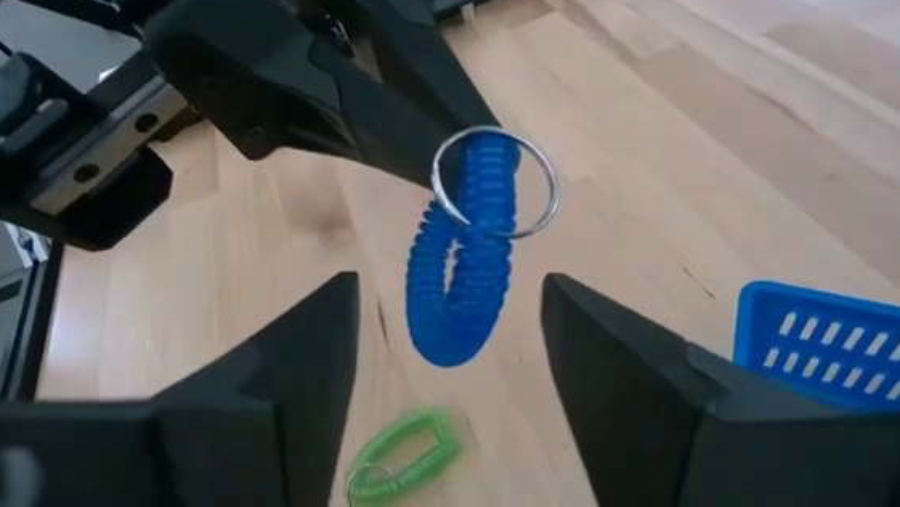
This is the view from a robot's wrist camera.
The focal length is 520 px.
In the left-right direction, how far is the blue spring keychain seen at (451, 315) from the fingers?
=> 0.002m to the left
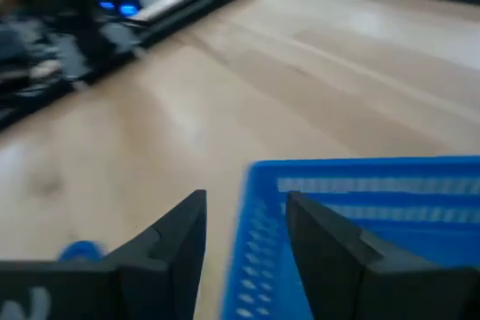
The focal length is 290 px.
In the left-right direction, how far is the blue tray seen at (428, 201) from the fingers?
=> 0.110m to the right
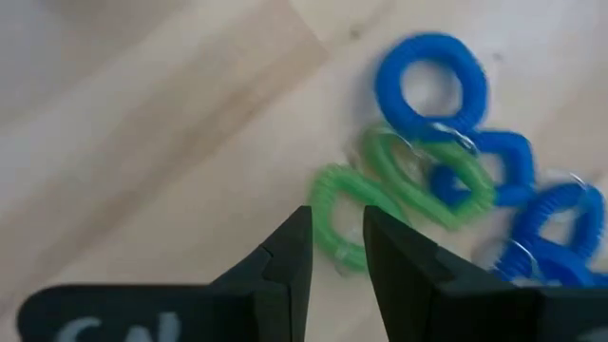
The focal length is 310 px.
In the left-right direction, how far is the light green keychain seen at (448, 152) from the fingers?
=> 0.048m to the right
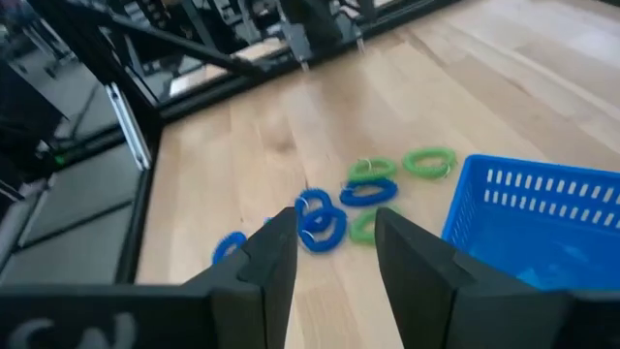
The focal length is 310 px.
In the left-right direction, how far is the blue tray seen at (533, 221) from the fingers?
=> 0.181m to the right
